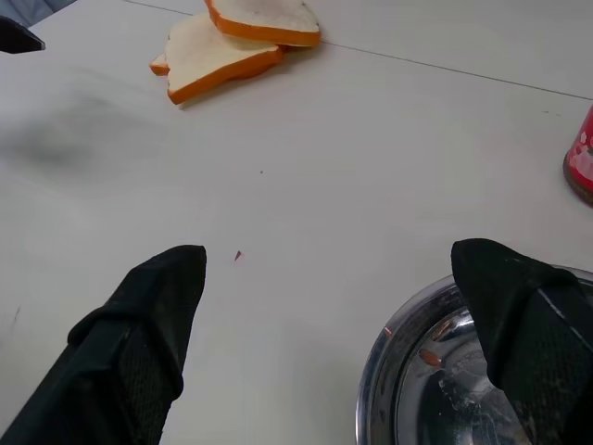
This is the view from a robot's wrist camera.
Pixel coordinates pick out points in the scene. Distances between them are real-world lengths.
How far would I have to move to get from the spot at [232, 136] to the spot at [445, 233] in a straight line? A rough figure will do. Answer: 0.18 m
The spot at [232, 136] — depth? A rough figure will do. Answer: 0.29 m
How far back from the lens is the spot at [513, 95]? A rough figure will do. Answer: 0.26 m
Estimate the camera's range to the spot at [445, 233]. A rough figure will do. Answer: 0.20 m
What's the z-distance of the spot at [410, 54] from the camera? A rough figure will do. Answer: 0.31 m
Is the spot at [394, 327] nearer than 0.3 m to the camera or not? Answer yes or no. Answer: yes
the spot at [40, 164] vs the spot at [162, 343], which is further away Answer: the spot at [40, 164]
